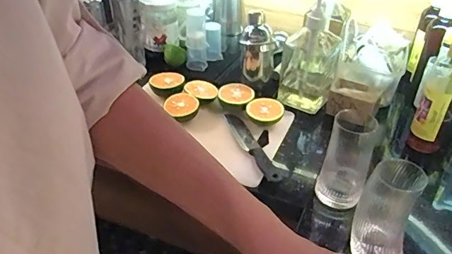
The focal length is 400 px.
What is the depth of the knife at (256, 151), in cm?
77.3
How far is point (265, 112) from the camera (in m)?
0.825
